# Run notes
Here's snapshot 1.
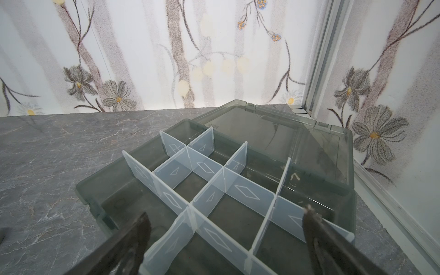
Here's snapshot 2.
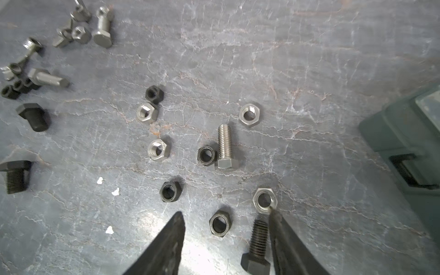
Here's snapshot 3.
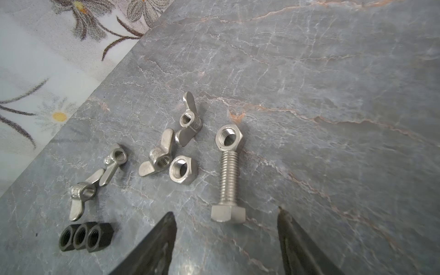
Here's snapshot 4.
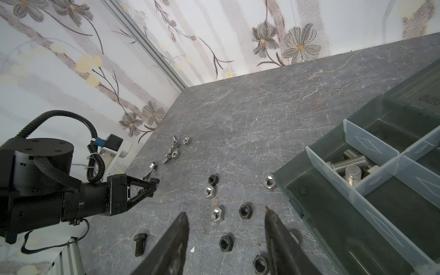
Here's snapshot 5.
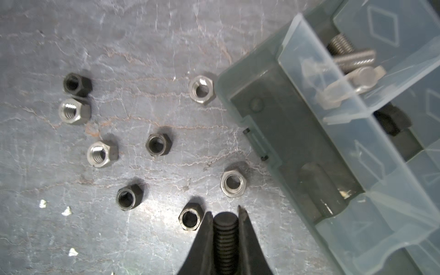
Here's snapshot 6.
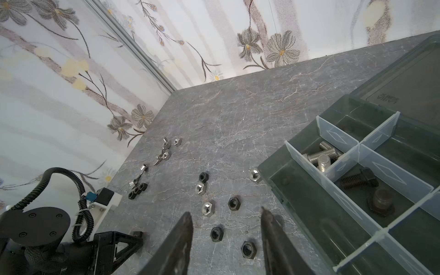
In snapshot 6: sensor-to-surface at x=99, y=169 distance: 63.0 cm
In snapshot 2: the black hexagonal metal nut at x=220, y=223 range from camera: 16.9 cm
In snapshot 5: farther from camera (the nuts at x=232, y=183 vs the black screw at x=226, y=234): the nuts
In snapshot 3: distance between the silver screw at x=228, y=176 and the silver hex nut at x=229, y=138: 3.6 cm
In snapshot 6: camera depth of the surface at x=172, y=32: 58.7 cm
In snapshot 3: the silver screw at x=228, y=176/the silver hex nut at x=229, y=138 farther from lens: the silver hex nut
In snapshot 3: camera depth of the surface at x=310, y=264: 6.6 cm
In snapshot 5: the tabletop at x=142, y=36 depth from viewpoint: 16.7 cm
